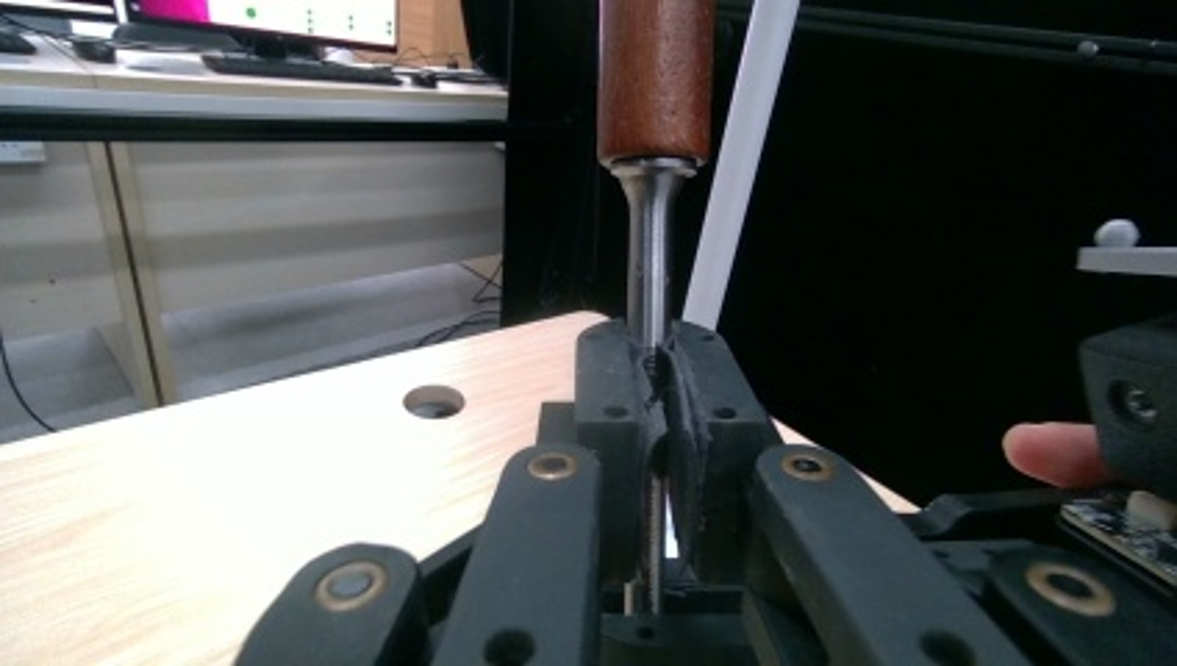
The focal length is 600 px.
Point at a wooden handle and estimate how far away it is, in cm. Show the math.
Location: (656, 31)
Edge pixels: (600, 81), (709, 81)
Size in pixels = 709 - 600 = 109 px
Real size ≈ 1.9 cm
Depth = focal length · real size / size in pixels = 600 · 1.9 / 109 = 10.5 cm
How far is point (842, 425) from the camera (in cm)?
104.7
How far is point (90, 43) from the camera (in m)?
1.23
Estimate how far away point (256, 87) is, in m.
1.22
